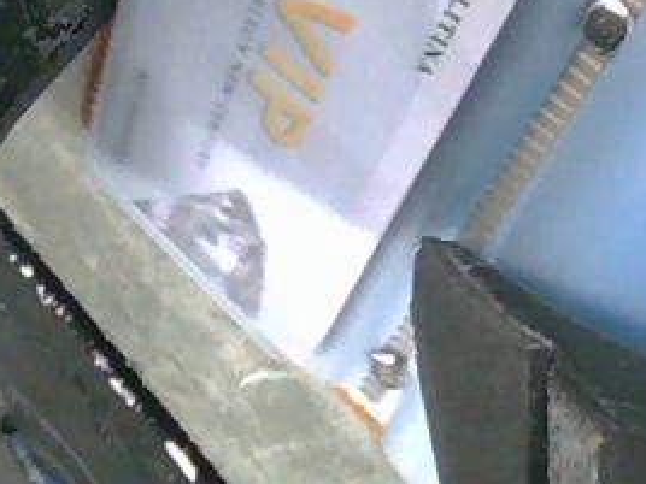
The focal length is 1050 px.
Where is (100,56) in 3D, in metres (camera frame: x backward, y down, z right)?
(-0.201, -0.037, -0.044)

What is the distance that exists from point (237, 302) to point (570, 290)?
65mm

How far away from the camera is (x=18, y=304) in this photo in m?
0.271

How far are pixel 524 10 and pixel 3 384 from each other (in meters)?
0.219

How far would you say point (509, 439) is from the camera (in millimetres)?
108

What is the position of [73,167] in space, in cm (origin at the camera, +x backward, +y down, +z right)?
(-22.8, -1.7, -5.6)

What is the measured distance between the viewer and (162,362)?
0.234 meters

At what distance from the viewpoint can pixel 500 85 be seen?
0.423 ft

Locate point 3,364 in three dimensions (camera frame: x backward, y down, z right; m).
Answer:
(-0.292, 0.035, -0.091)

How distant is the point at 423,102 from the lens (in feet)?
0.451

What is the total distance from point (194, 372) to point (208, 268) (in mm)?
50

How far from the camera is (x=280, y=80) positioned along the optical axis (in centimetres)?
15.2

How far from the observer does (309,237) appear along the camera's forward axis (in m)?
0.162

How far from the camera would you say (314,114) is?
15.0cm

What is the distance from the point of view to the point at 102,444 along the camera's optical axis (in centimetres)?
26.9
